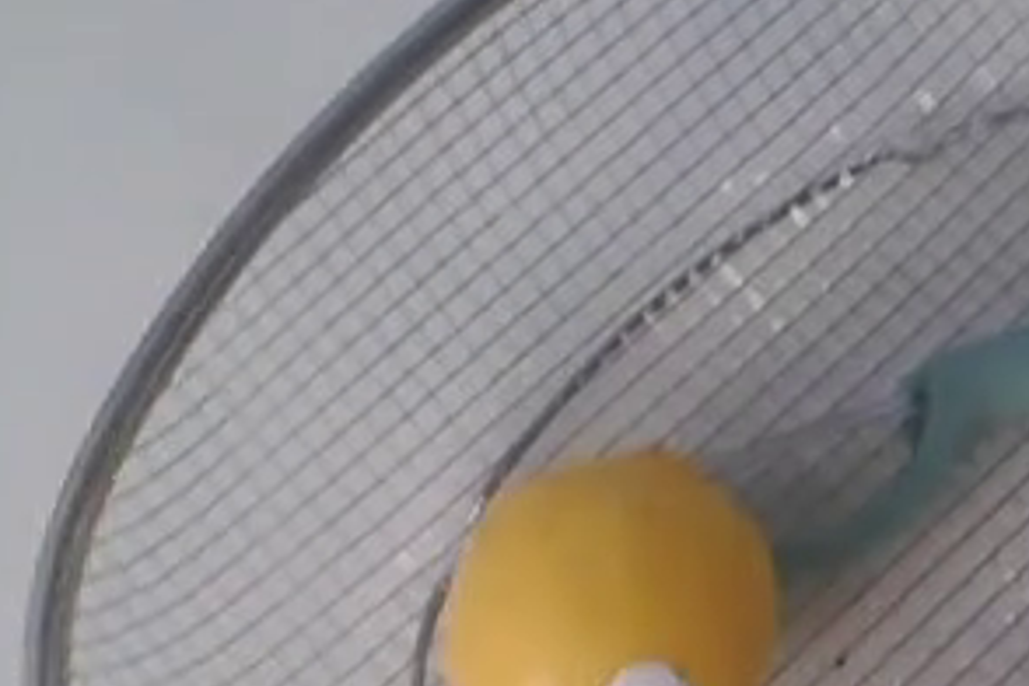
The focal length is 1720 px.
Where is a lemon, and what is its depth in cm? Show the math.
Pixel: (610, 614)
Endpoints: (442, 633), (775, 633)
Span in the image = 775 - 442 = 333 px
Actual span: about 5.7 cm
Distance from the camera = focal length * actual span / span in the image = 1720 * 5.7 / 333 = 29.4 cm
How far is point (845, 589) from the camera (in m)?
0.336
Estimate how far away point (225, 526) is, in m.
0.323
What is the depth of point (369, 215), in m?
0.319
